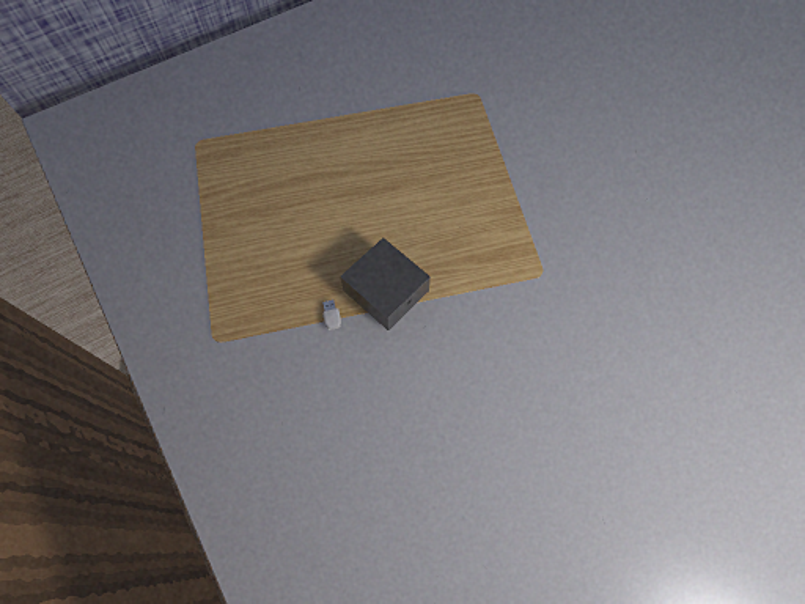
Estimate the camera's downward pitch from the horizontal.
approximately 66 deg
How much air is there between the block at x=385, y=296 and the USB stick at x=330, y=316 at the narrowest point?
approximately 16 mm
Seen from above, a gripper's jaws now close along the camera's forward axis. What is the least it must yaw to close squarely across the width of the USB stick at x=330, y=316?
approximately 76 deg
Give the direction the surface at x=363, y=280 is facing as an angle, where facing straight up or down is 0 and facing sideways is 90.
approximately 0 deg
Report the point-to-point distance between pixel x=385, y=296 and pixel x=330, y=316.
approximately 66 mm
